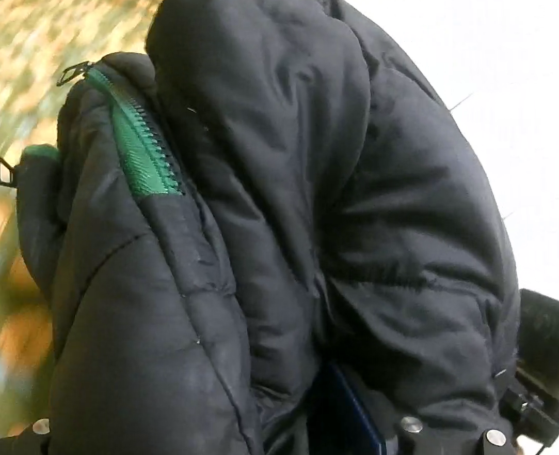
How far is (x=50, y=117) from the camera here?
0.284 meters

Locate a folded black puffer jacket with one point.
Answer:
(282, 245)

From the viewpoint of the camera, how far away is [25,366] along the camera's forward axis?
14.2 cm

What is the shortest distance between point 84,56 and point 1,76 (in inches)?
7.81

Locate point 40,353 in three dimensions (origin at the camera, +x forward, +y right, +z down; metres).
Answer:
(0.154, -0.157, 0.079)

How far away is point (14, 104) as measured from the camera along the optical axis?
0.252m

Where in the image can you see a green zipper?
[142, 141]

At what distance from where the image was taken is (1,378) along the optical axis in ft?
0.413

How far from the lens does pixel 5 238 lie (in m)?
0.180

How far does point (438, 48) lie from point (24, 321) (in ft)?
6.647

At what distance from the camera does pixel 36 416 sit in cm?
12.6

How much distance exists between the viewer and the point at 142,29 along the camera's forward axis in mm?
730

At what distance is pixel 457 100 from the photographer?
1.441 meters

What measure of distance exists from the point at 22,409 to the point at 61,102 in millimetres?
355

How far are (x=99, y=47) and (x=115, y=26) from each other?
217 mm

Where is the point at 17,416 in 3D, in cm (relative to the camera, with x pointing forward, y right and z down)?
(11.8, -15.7, 11.1)
